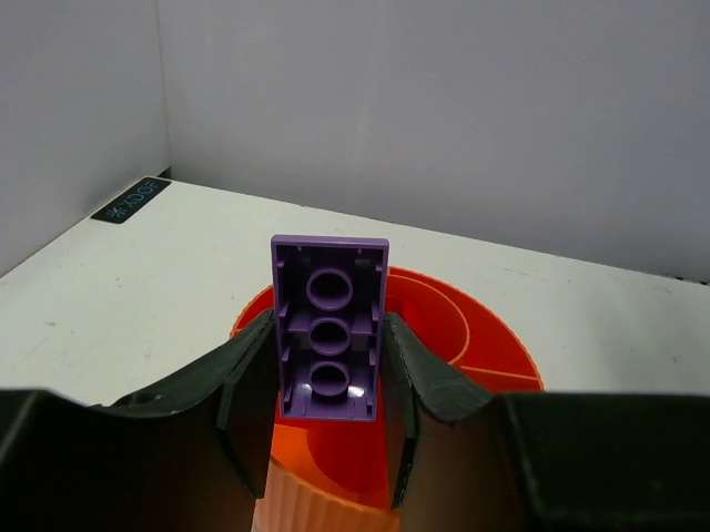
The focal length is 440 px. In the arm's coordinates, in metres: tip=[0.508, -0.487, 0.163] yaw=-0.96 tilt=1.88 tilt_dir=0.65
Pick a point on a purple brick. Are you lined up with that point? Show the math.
Purple brick: at (331, 288)
Where the gripper would land, going straight down: (305, 527)
Gap right in the picture ~ -0.001 m
Gap up in the picture ~ -0.012 m (measured parallel to the ground, though from here the point appears above the landing spot)
Picture right, in the arm's axes = (cos(yaw), sin(yaw)) = (cos(-0.96), sin(-0.96)) = (0.574, -0.819)
Picture up, in the arm's axes = (-sin(yaw), cos(yaw)) = (0.819, 0.574)
Move = gap right * picture right + gap up * picture up = -0.001 * (0.574, -0.819) + (-0.012) * (0.819, 0.574) = (-0.010, -0.006) m
New position = tip + move = (0.508, -0.487) + (-0.010, -0.006) = (0.498, -0.493) m
Length of the move = sqrt((-0.010)**2 + (-0.006)**2) = 0.012 m
Lined up (within 0.02 m)? 0.012 < 0.02, so yes
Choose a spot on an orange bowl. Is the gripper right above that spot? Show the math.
Orange bowl: at (488, 346)
Where the gripper would land, going straight down: (305, 527)
Gap right in the picture ~ 0.092 m
Gap up in the picture ~ 0.065 m
Picture right, in the arm's axes = (cos(yaw), sin(yaw)) = (cos(-0.96), sin(-0.96)) = (0.574, -0.819)
Picture up, in the arm's axes = (-sin(yaw), cos(yaw)) = (0.819, 0.574)
Move = gap right * picture right + gap up * picture up = 0.092 * (0.574, -0.819) + 0.065 * (0.819, 0.574) = (0.106, -0.038) m
New position = tip + move = (0.508, -0.487) + (0.106, -0.038) = (0.614, -0.525) m
Length of the move = sqrt(0.106**2 + (-0.038)**2) = 0.113 m
Lined up (within 0.02 m)? 0.113 >= 0.02, so no
